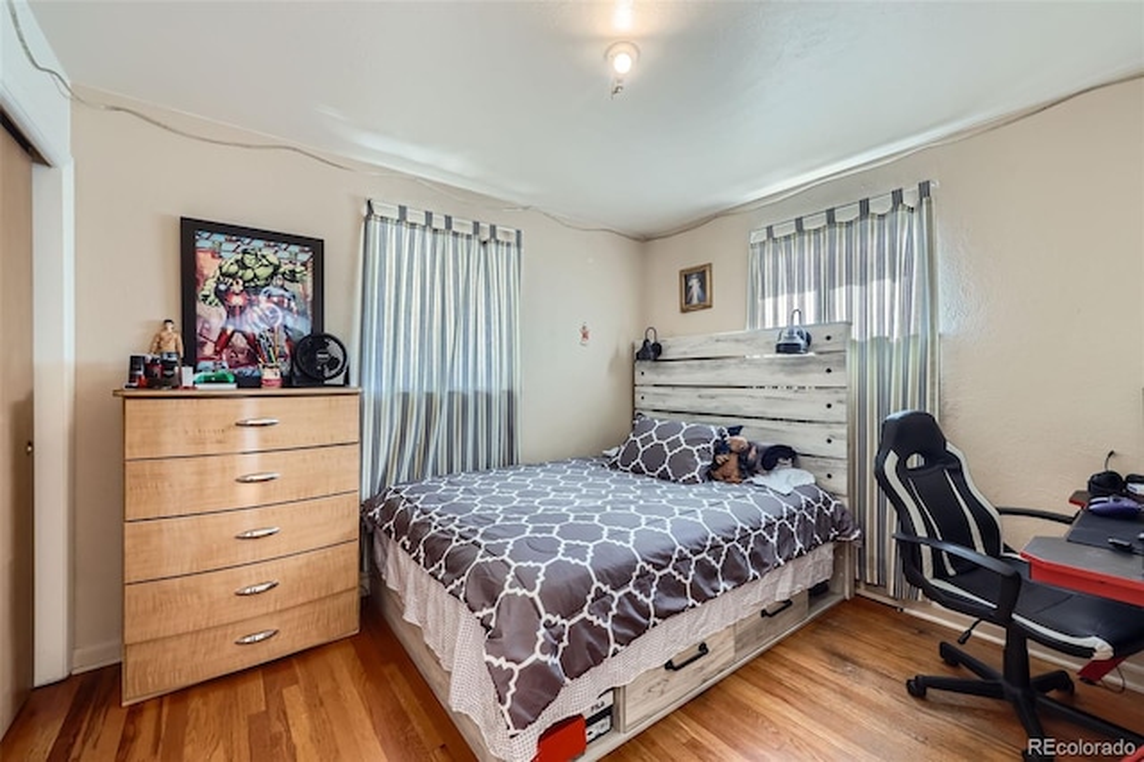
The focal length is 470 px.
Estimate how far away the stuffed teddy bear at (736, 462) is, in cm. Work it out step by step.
Edges: (733, 435), (733, 483)
Actual span ~ 27.0 cm
Span in the image = 483 - 435 = 48 px
Depth = focal length * actual span / span in the image = 470 * 27.0 / 48 = 264.4 cm
